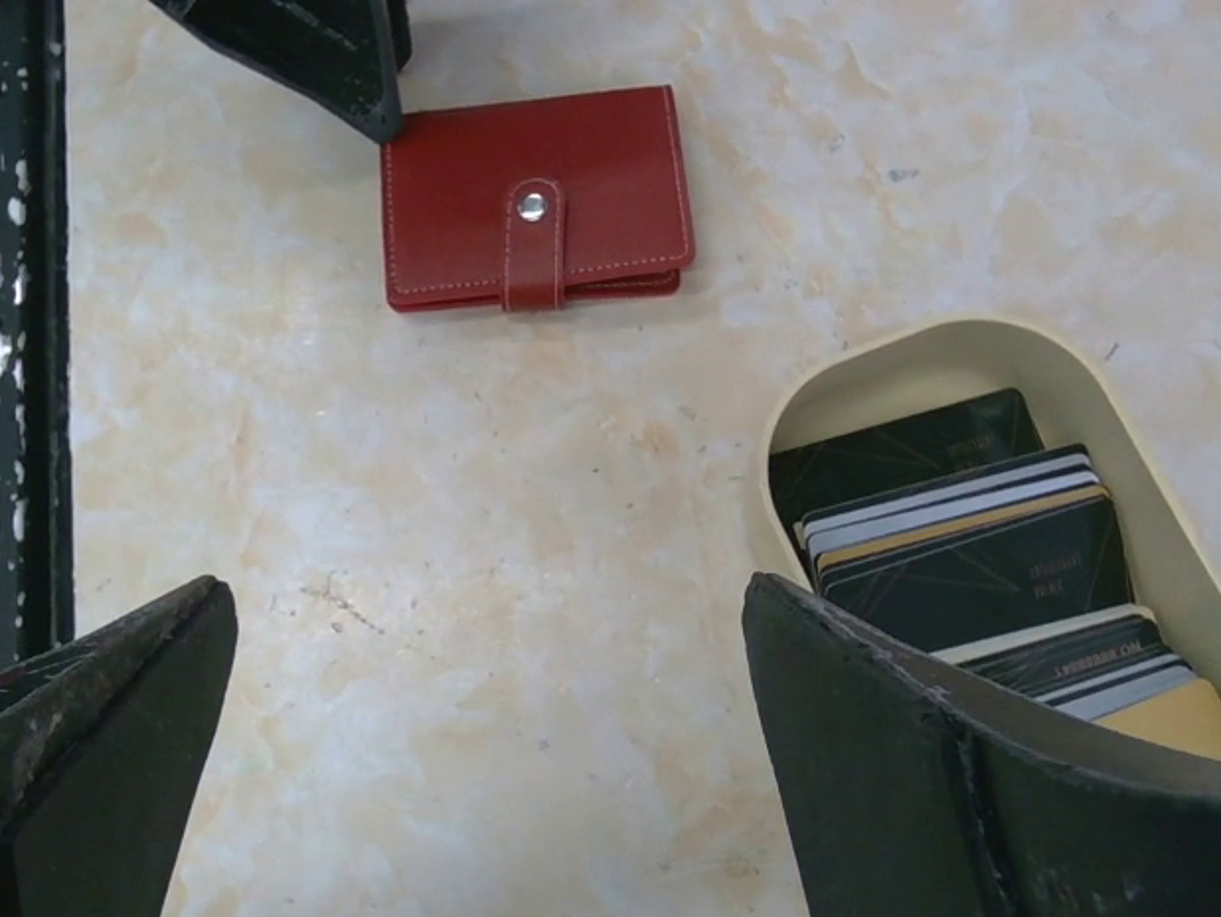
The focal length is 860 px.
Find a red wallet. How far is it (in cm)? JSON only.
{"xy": [536, 198], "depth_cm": 28.7}
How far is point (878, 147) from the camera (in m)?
0.304
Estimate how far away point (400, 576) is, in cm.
28.6
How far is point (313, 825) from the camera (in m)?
0.271
